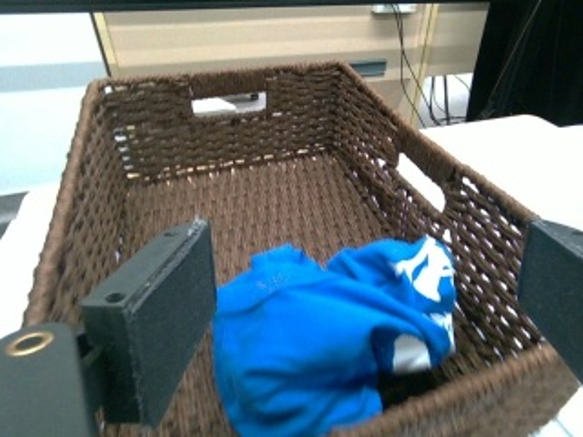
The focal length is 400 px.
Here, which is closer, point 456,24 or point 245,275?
point 245,275

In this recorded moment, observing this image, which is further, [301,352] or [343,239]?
[343,239]

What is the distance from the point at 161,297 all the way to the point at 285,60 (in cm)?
147.8

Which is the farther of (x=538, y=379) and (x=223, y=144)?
(x=223, y=144)

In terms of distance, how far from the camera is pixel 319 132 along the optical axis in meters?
0.483

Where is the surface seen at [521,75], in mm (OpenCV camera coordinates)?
(726, -452, 1181)

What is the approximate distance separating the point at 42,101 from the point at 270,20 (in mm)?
755

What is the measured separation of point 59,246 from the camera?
7.91 inches

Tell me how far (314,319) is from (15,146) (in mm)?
1439

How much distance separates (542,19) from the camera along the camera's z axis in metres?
1.071

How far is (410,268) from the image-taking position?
23.0cm

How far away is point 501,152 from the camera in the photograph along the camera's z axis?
534mm

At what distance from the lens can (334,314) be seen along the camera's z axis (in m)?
0.212

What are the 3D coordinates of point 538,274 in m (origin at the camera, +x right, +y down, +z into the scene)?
(0.057, 0.013, 0.087)

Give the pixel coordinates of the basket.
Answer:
(241,110)

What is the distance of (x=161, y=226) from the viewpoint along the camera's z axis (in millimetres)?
394

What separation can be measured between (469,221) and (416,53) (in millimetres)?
1473

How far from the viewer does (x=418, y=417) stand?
134 mm

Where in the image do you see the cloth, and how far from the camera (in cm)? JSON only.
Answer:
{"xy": [332, 328], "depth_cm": 20.7}
